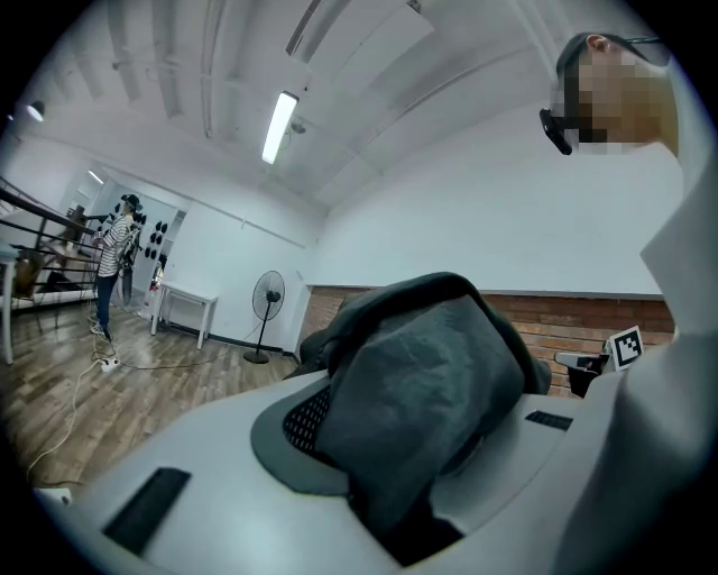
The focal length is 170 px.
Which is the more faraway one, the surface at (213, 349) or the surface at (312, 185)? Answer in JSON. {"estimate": "surface at (312, 185)"}
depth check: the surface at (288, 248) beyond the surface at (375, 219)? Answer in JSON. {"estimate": true}
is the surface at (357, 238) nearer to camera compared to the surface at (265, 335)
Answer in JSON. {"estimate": true}
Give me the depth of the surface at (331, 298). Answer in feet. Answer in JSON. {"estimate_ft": 7.8}
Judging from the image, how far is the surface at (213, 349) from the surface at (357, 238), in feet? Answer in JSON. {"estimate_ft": 8.3}
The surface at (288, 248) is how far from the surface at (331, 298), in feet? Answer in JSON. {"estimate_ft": 4.6}
